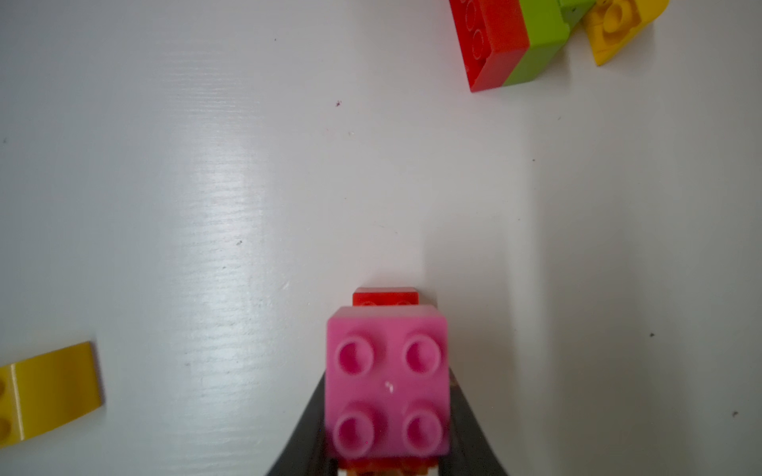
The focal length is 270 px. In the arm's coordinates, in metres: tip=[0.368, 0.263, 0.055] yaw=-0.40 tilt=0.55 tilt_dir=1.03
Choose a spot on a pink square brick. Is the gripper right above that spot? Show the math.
Pink square brick: pixel (387, 412)
Spot straight below the gripper: (385, 387)
Offset right in the image ≈ -0.001 m
Offset up in the image ≈ 0.006 m (measured in the arm's xy plane; from this camera angle, the point appears below the landing spot)
Image right, in the arm's axes = (cos(yaw), sin(yaw)) = (cos(-0.40), sin(-0.40)) = (0.921, -0.389)
Image up, in the arm's axes = (-sin(yaw), cos(yaw)) = (0.389, 0.921)
Move = offset right × image right + offset up × image up = -0.001 × (0.921, -0.389) + 0.006 × (0.389, 0.921) = (0.001, 0.006) m
Goal = tip + move = (0.368, 0.263) + (0.001, 0.006) = (0.369, 0.269) m
Distance to move = √(0.001² + 0.006²) = 0.006 m
Lined up (within 0.02 m)? 0.006 < 0.02, so yes
